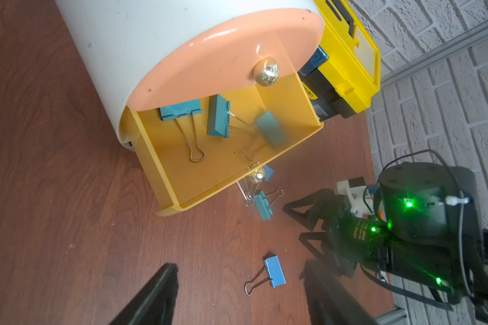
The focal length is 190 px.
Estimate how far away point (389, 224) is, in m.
0.243
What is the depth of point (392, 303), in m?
0.573
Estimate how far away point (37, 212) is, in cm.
22.3
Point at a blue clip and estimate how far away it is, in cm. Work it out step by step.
Position in the image: (190, 107)
Edges: (160, 114), (200, 106)
Apparent size = sqrt((200 - 160)**2 + (114 - 106)**2) = 41 px
Real size ~ 4.8 cm
Distance from the camera = focal length * real size / apparent size = 190 * 4.8 / 41 = 22.2 cm
